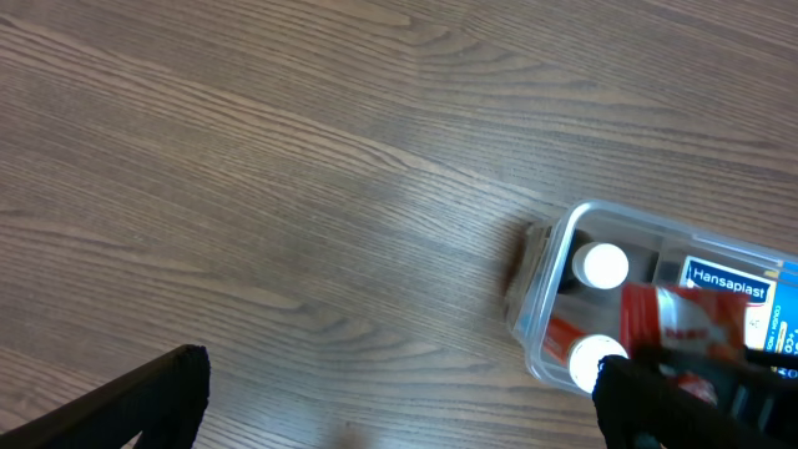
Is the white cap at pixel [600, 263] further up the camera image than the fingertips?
Yes.
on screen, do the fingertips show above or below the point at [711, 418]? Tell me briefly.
The fingertips appear above the point at [711, 418] in the picture.
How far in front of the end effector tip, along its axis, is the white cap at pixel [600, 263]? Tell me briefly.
Close to 0.153 m.
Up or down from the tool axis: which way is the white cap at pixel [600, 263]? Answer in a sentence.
Go down.
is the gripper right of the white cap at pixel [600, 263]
No
